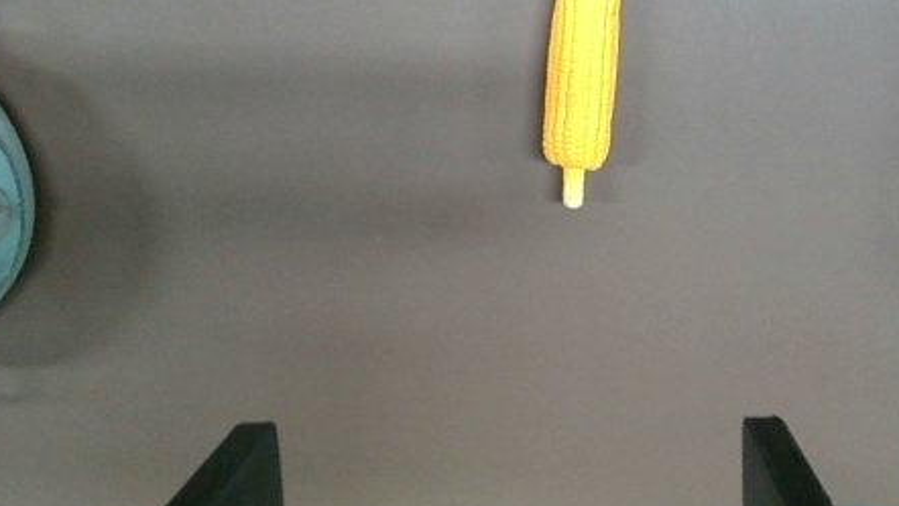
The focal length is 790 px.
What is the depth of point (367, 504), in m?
0.64
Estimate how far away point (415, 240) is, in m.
0.59
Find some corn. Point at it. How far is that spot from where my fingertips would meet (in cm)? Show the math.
Where the fingertips would meet: pixel (514, 429), depth ≈ 16.4 cm
Corn: pixel (586, 13), depth ≈ 51.2 cm
Forward = object depth - fingertip depth = 51.2 - 16.4 = 34.8 cm
Right of the fingertips ≈ 2.4 cm
Down from the fingertips ≈ -14.4 cm
Distance = √(forward² + right² + down²) = √(34.8² + 2.4² + (-14.4)²) = 37.7 cm
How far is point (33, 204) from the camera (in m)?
0.56
